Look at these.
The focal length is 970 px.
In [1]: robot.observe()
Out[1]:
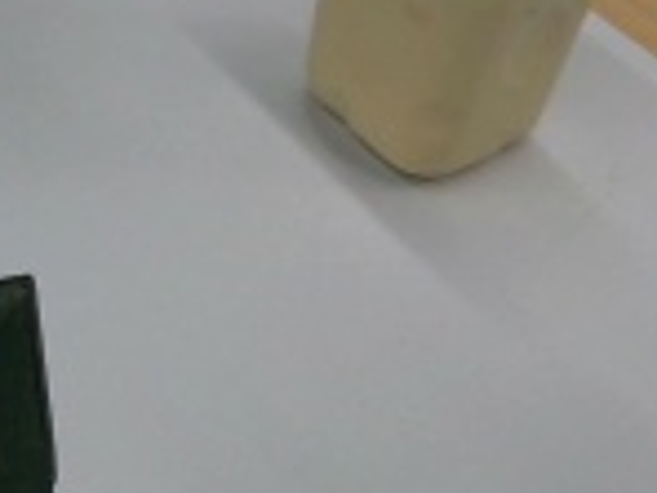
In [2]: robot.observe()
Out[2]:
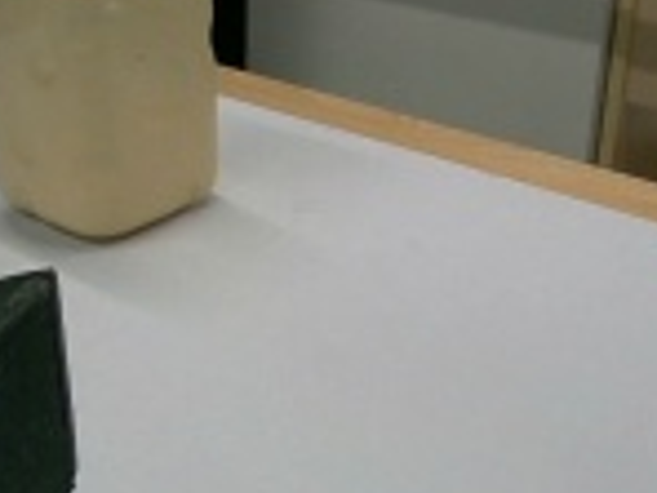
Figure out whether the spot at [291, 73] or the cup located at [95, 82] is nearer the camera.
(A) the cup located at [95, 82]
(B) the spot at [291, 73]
(A)
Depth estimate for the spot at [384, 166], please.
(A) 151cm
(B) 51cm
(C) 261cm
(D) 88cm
(B)
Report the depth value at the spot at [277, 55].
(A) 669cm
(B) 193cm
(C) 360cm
(B)
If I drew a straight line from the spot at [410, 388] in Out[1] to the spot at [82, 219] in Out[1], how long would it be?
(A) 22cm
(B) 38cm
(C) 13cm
(C)
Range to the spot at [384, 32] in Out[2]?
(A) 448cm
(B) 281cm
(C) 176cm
(C)
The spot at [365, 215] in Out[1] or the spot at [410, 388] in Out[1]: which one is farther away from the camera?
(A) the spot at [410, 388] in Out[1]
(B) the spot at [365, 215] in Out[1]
(B)
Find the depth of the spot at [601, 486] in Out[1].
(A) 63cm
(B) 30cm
(B)
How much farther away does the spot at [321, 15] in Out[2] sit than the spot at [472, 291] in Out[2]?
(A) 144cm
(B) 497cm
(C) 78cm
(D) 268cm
(A)
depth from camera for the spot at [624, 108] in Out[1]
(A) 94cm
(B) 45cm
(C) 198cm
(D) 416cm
(B)
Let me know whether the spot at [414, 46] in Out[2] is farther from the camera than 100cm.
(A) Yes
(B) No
(A)
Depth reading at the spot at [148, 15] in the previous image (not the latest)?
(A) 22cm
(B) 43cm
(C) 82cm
(B)
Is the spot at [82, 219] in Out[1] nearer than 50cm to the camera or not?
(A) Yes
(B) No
(A)
